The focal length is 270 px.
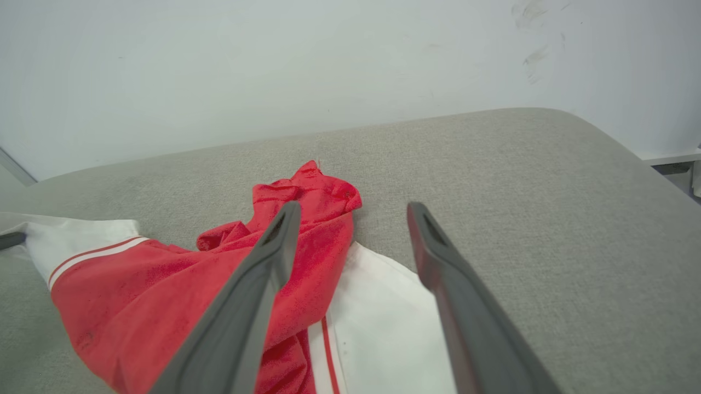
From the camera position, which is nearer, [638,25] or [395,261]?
[395,261]

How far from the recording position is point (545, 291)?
197 millimetres

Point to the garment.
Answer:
[181,296]

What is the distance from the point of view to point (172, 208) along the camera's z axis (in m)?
0.340

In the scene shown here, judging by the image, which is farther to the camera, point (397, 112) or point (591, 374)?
point (397, 112)

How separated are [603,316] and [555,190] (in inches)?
5.25

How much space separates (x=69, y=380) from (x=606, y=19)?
918 mm

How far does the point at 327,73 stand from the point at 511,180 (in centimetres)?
43.0

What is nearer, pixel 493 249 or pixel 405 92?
pixel 493 249

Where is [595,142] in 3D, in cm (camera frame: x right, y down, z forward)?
(31.7, -6.7, 33.1)

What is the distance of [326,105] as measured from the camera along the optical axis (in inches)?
24.01

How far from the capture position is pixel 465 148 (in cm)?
34.6

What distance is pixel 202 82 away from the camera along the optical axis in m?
0.582

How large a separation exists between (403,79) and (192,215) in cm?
47.8

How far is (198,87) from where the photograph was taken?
1.935 feet

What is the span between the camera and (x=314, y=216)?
0.250m

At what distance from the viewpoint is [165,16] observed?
1.644ft

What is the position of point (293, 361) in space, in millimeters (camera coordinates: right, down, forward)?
(-37, 113, 178)
